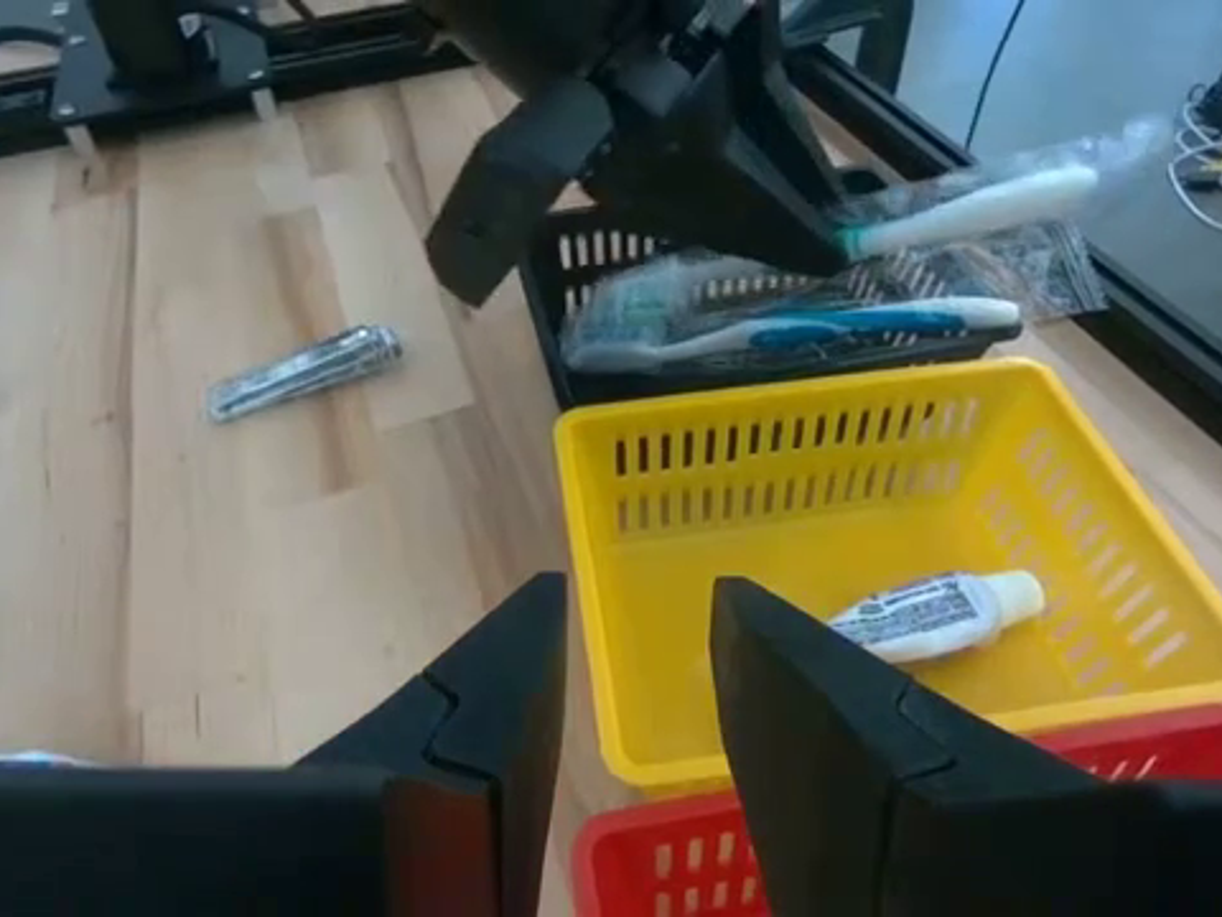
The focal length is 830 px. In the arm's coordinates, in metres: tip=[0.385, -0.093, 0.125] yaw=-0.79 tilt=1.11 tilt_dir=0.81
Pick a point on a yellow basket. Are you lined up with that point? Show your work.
Yellow basket: at (846, 485)
Going straight down, the gripper lands at: (650, 822)
Offset right in the image: about 0.072 m
Offset up in the image: about 0.121 m
Image right, in the arm's axes = (cos(yaw), sin(yaw)) = (cos(-0.79), sin(-0.79)) = (0.704, -0.710)
Image up, in the arm's axes = (-sin(yaw), cos(yaw)) = (0.710, 0.704)
Move = offset right * image right + offset up * image up = 0.072 * (0.704, -0.710) + 0.121 * (0.710, 0.704) = (0.137, 0.034) m
Target = tip + move = (0.385, -0.093) + (0.137, 0.034) = (0.522, -0.059) m
Distance to move = sqrt(0.137^2 + 0.034^2) = 0.141 m
Lined up (within 0.02 m)? 0.141 >= 0.02, so no
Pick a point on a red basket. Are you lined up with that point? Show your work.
Red basket: at (665, 864)
Going straight down, the gripper lands at: (650, 822)
Offset right in the image: about 0.004 m
Offset up in the image: about -0.004 m
Image right, in the arm's axes = (cos(yaw), sin(yaw)) = (cos(-0.79), sin(-0.79)) = (0.704, -0.710)
Image up, in the arm's axes = (-sin(yaw), cos(yaw)) = (0.710, 0.704)
Move = offset right * image right + offset up * image up = 0.004 * (0.704, -0.710) + (-0.004) * (0.710, 0.704) = (0.000, -0.006) m
Target = tip + move = (0.385, -0.093) + (0.000, -0.006) = (0.385, -0.099) m
Distance to move = sqrt(0.000^2 + (-0.006)^2) = 0.006 m
Lined up (within 0.02 m)? 0.006 < 0.02, so yes
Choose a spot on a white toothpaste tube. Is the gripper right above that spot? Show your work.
White toothpaste tube: at (935, 615)
Going straight down, the gripper lands at: (650, 822)
Offset right in the image: about 0.084 m
Offset up in the image: about 0.066 m
Image right, in the arm's axes = (cos(yaw), sin(yaw)) = (cos(-0.79), sin(-0.79)) = (0.704, -0.710)
Image up, in the arm's axes = (-sin(yaw), cos(yaw)) = (0.710, 0.704)
Move = offset right * image right + offset up * image up = 0.084 * (0.704, -0.710) + 0.066 * (0.710, 0.704) = (0.106, -0.013) m
Target = tip + move = (0.385, -0.093) + (0.106, -0.013) = (0.491, -0.106) m
Distance to move = sqrt(0.106^2 + (-0.013)^2) = 0.107 m
Lined up (within 0.02 m)? 0.107 >= 0.02, so no
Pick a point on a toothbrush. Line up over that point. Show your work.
Toothbrush: at (958, 314)
Going straight down, the gripper lands at: (650, 822)
Offset right in the image: about 0.108 m
Offset up in the image: about 0.157 m
Image right, in the arm's axes = (cos(yaw), sin(yaw)) = (cos(-0.79), sin(-0.79)) = (0.704, -0.710)
Image up, in the arm's axes = (-sin(yaw), cos(yaw)) = (0.710, 0.704)
Move = offset right * image right + offset up * image up = 0.108 * (0.704, -0.710) + 0.157 * (0.710, 0.704) = (0.188, 0.034) m
Target = tip + move = (0.385, -0.093) + (0.188, 0.034) = (0.573, -0.059) m
Distance to move = sqrt(0.188^2 + 0.034^2) = 0.191 m
Lined up to begin with (within 0.02 m)? 0.191 >= 0.02, so no
